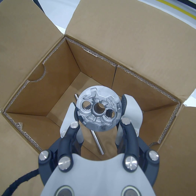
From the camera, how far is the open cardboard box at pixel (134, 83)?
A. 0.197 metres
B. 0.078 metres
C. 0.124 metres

A.

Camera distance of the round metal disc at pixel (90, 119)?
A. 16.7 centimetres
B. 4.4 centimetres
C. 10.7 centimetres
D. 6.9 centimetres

C.

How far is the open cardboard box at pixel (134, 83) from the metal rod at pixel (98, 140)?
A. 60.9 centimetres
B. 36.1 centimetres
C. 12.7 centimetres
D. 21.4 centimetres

D.

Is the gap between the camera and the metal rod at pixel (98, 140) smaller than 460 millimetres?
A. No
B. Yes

B.

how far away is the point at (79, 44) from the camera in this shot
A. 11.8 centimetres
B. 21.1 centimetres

B.

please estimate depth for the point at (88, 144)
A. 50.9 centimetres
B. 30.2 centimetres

B.

